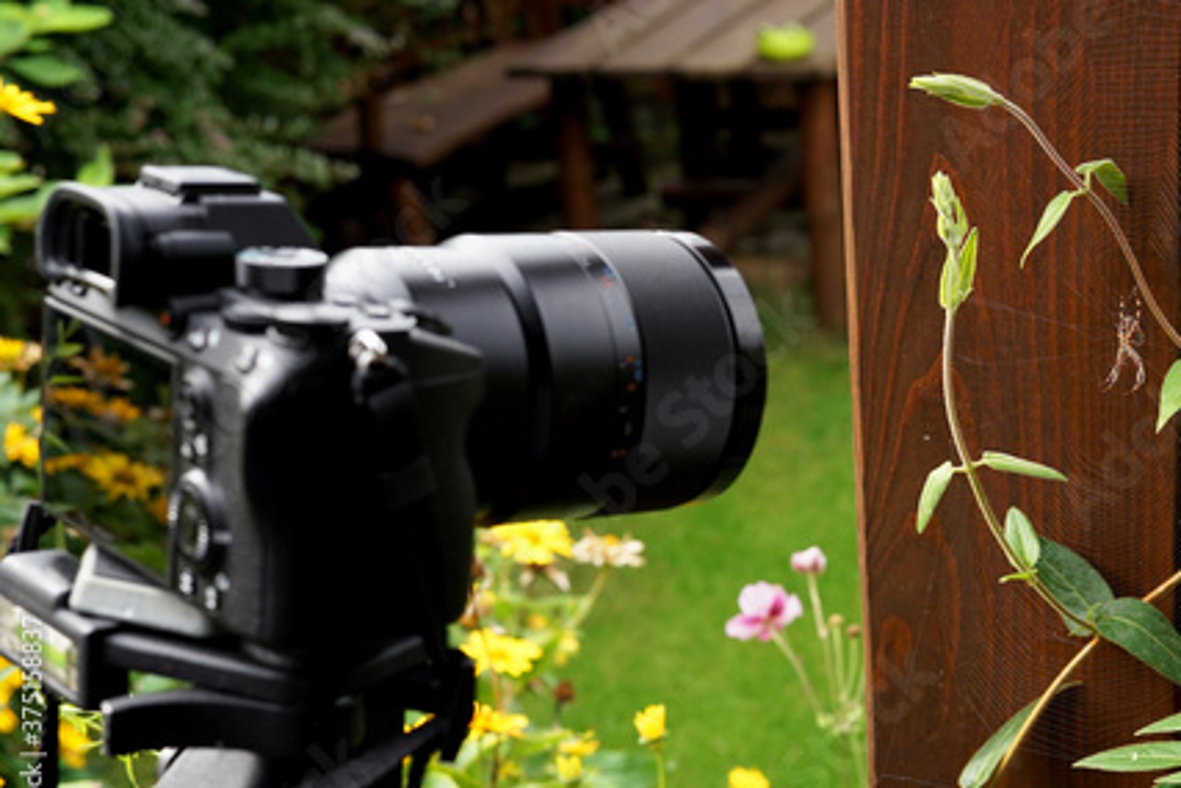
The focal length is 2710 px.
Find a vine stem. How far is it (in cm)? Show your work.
Location: (974, 468)
Opposite edges: (947, 311), (1085, 626)
Size in the image = sqrt((1085 - 947)^2 + (626 - 311)^2) = 344 px
Physical size: about 8.6 cm
Depth = focal length * physical size / size in the image = 2710 * 8.6 / 344 = 67.8 cm
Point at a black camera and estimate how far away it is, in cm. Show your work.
Location: (366, 396)
Opposite edges: (45, 402), (764, 385)
Size in the image = sqrt((764 - 45)^2 + (402 - 385)^2) = 719 px
Physical size: about 17.1 cm
Depth = focal length * physical size / size in the image = 2710 * 17.1 / 719 = 64.5 cm
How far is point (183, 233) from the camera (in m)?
0.637
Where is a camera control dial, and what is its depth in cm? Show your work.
Location: (197, 537)
Opposite edges: (192, 471), (203, 604)
Size in the image = sqrt((203 - 192)^2 + (604 - 471)^2) = 133 px
Physical size: about 3.0 cm
Depth = focal length * physical size / size in the image = 2710 * 3.0 / 133 = 61.1 cm
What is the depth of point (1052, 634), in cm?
72.5
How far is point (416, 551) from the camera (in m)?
0.628
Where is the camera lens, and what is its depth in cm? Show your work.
Location: (587, 360)
Opposite edges: (333, 261), (753, 432)
Size in the image = sqrt((753 - 333)^2 + (432 - 261)^2) = 453 px
Physical size: about 11.7 cm
Depth = focal length * physical size / size in the image = 2710 * 11.7 / 453 = 70.0 cm
